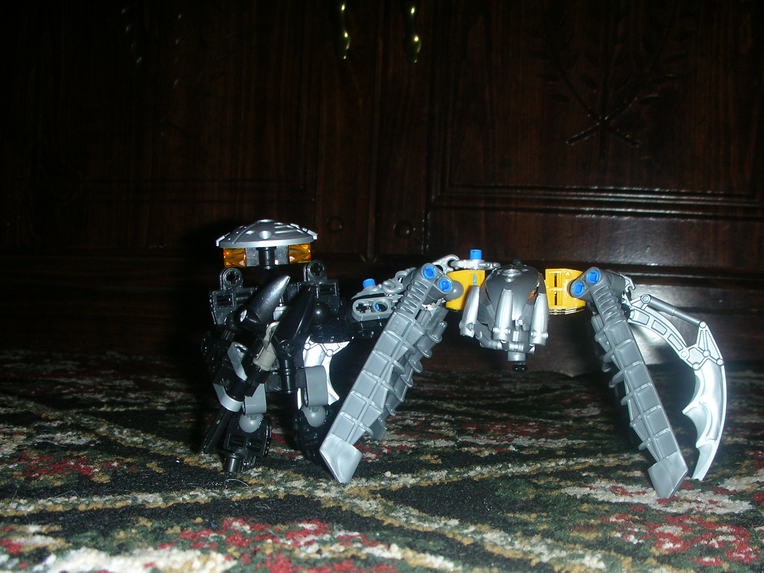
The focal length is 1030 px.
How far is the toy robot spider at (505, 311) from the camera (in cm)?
42.9
